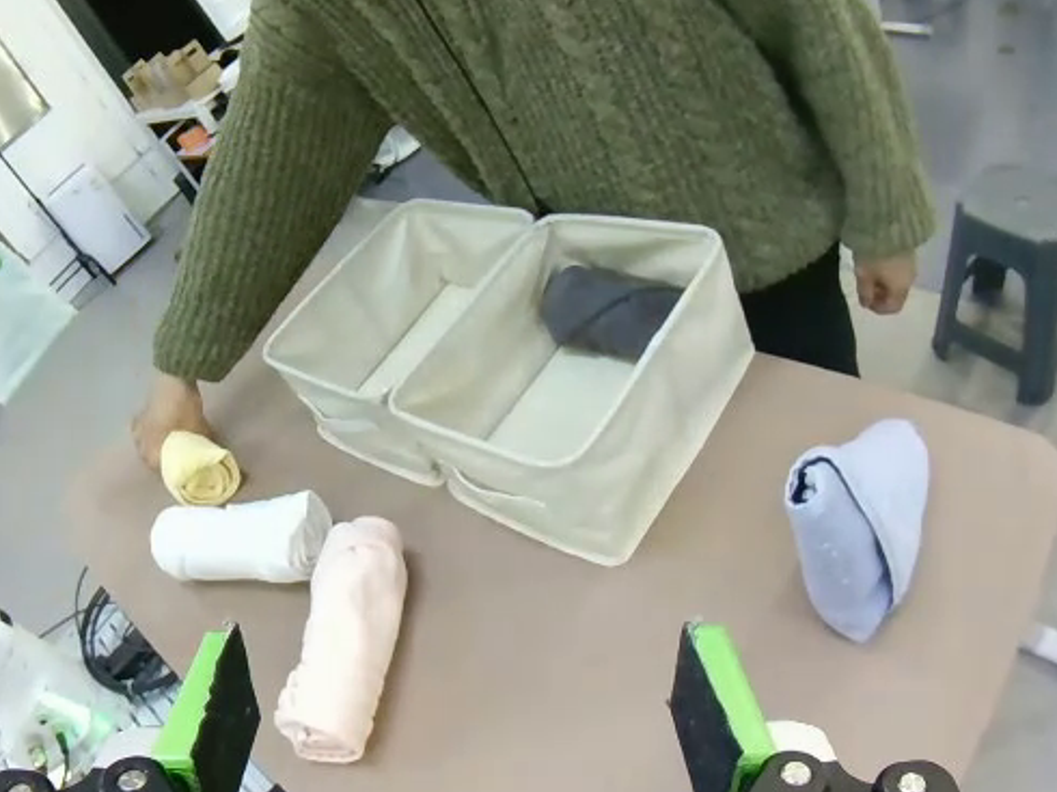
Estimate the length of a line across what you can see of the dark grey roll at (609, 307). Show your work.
Physical span ≈ 8.6 cm
Edge pixels: (600, 352), (617, 272)
Span in the image = sqrt((617 - 600)^2 + (352 - 272)^2) = 82 px
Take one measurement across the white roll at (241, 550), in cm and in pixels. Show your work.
Physical span ≈ 7.7 cm
Edge pixels: (241, 506), (241, 579)
Span in the image = 579 - 506 = 73 px
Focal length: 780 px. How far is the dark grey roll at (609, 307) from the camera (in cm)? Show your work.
Depth = focal length * physical span / span in the image = 780 * 8.6 / 82 = 81.8 cm
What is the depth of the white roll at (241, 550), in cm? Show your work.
Depth = focal length * physical span / span in the image = 780 * 7.7 / 73 = 82.3 cm
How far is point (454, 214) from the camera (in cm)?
89.8
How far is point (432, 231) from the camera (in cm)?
94.9
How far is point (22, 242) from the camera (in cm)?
379.3
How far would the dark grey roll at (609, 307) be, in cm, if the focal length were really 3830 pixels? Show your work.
Depth = focal length * physical span / span in the image = 3830 * 8.6 / 82 = 401.7 cm
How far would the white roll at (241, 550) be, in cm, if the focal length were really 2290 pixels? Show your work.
Depth = focal length * physical span / span in the image = 2290 * 7.7 / 73 = 241.5 cm
